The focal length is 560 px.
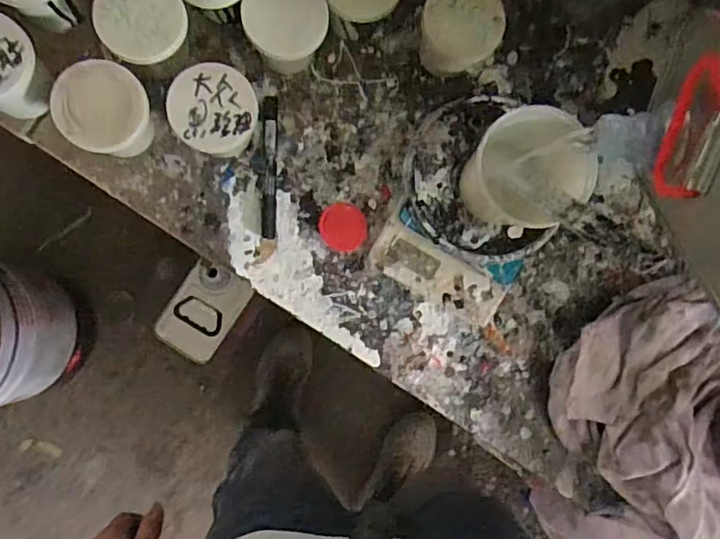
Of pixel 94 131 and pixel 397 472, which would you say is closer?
pixel 94 131

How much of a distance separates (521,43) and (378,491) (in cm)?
92.9

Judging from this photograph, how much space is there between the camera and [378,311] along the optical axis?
548mm

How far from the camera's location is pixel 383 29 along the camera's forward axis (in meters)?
0.555

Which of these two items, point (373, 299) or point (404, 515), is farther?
point (404, 515)

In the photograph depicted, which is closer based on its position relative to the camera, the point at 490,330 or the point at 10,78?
the point at 10,78

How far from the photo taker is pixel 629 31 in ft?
1.871

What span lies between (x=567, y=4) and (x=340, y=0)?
0.241m

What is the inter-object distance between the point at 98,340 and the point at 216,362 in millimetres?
262

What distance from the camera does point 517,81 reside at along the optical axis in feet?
1.844

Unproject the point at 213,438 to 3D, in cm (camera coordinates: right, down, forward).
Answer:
(-31.2, 36.2, 120.0)

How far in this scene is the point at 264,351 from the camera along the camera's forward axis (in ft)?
4.012

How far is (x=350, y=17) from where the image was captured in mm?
497

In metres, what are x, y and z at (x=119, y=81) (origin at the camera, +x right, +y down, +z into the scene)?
(-0.198, -0.155, 0.462)

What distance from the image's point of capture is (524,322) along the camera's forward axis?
559 mm

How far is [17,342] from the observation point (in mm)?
894

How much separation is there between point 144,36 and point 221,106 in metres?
0.089

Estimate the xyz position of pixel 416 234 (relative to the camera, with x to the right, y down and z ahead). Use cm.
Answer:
(5.4, -3.4, 53.5)

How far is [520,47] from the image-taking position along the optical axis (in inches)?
22.21

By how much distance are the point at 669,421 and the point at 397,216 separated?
30.4cm

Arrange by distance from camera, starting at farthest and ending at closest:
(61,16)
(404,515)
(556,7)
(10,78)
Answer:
(404,515), (556,7), (61,16), (10,78)

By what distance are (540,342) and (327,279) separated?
0.726 ft

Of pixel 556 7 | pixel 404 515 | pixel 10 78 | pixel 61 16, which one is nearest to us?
pixel 10 78
